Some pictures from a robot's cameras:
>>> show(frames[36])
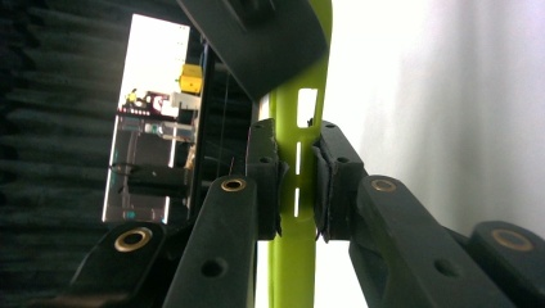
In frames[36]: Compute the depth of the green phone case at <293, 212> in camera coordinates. It's 0.100 m away.
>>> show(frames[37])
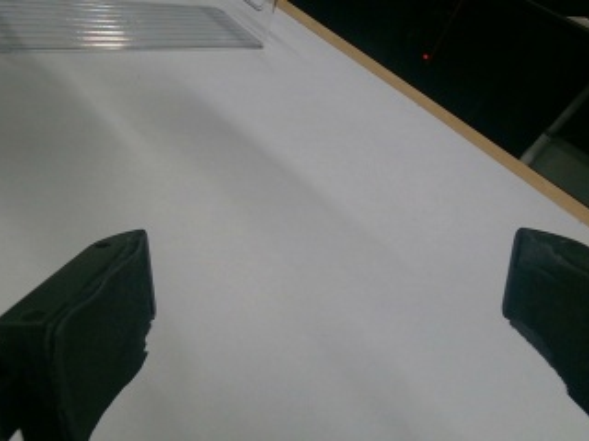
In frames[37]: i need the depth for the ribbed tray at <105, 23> 0.344 m.
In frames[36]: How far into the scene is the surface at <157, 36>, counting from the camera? 1.722 m or so.
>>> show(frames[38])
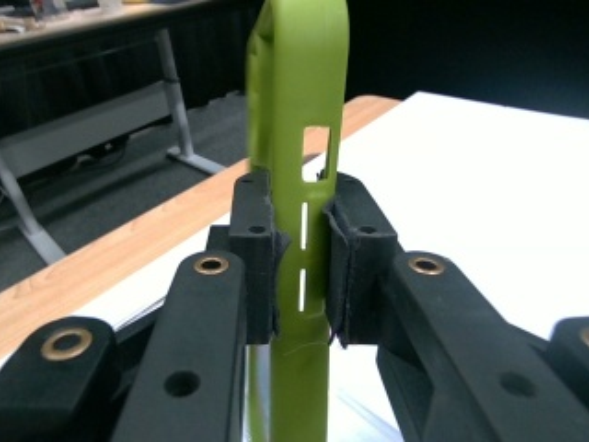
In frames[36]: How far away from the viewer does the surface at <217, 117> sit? The depth is 1.946 m.
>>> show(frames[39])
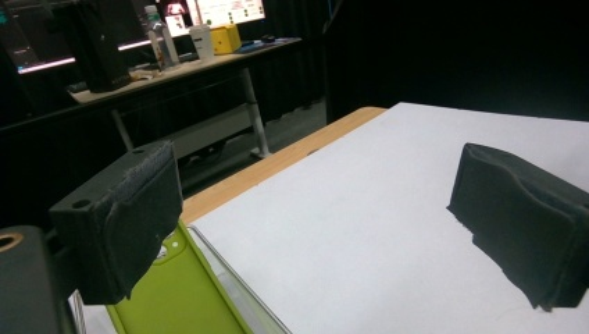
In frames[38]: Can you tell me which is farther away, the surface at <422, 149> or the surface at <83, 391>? It's the surface at <422, 149>.
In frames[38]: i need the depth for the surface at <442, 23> 1.017 m, roughly.
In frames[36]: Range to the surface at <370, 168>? The surface at <370, 168> sits about 0.195 m away.
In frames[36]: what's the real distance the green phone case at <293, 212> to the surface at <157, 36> About 1.929 m.
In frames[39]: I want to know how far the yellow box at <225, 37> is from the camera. It's about 1.380 m away.
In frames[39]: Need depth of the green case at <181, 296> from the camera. 0.234 m from the camera.
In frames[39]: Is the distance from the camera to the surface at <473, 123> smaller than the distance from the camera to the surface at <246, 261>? No
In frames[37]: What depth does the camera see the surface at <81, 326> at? About 0.064 m.
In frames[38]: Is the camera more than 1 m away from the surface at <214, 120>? Yes
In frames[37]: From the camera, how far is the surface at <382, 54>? Estimated at 1.748 m.
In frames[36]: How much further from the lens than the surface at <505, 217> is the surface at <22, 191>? Just about 1.659 m.
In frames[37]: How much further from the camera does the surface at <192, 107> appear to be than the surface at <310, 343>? Roughly 0.109 m.
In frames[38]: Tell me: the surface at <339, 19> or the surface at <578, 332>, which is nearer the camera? The closer one is the surface at <578, 332>.
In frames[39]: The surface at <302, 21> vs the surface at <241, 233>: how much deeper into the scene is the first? Roughly 1.974 m.
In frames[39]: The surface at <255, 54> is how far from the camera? I'd estimate 1.253 m.
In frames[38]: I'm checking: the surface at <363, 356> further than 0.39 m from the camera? No
